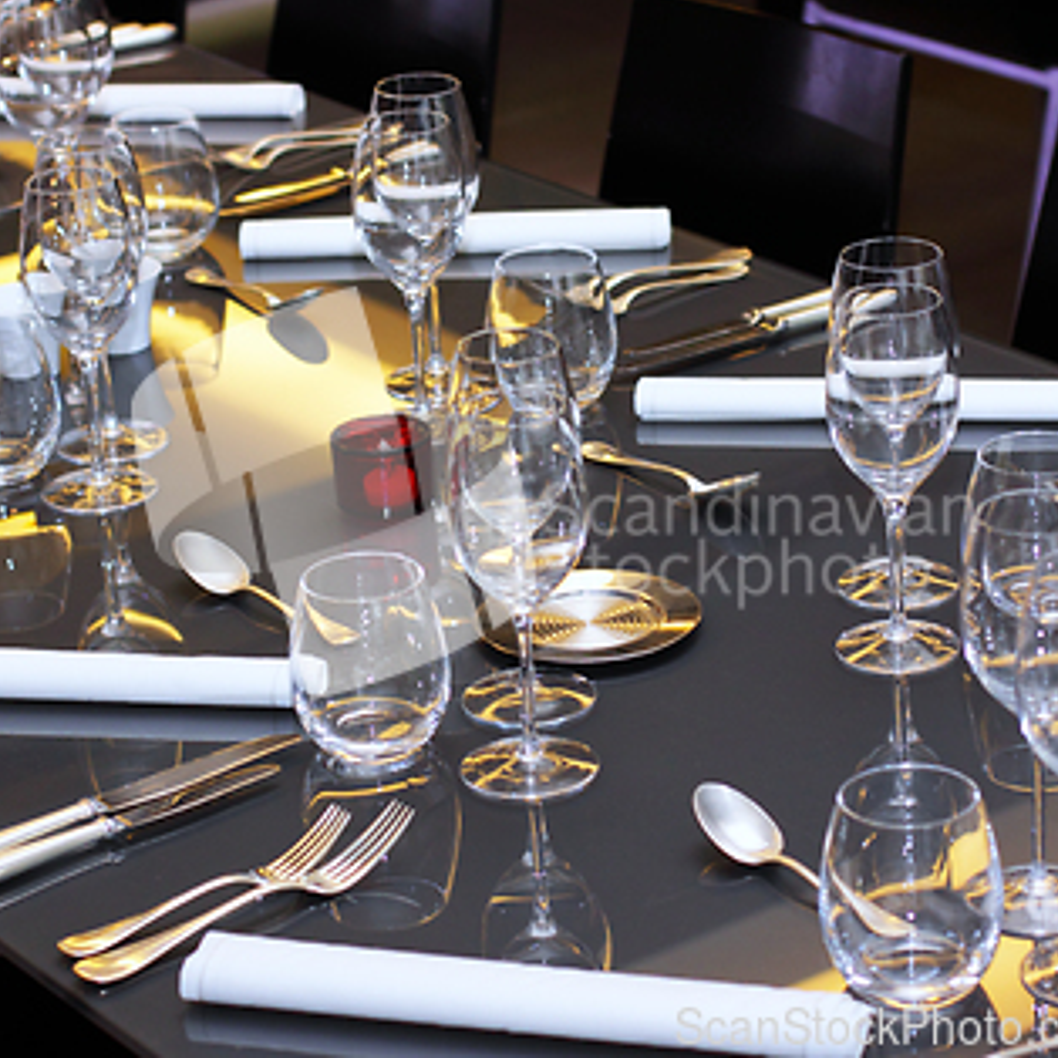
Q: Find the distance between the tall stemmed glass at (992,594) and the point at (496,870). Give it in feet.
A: 0.9
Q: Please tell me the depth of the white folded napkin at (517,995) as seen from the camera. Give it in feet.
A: 4.2
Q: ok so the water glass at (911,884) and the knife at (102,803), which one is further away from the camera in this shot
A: knife
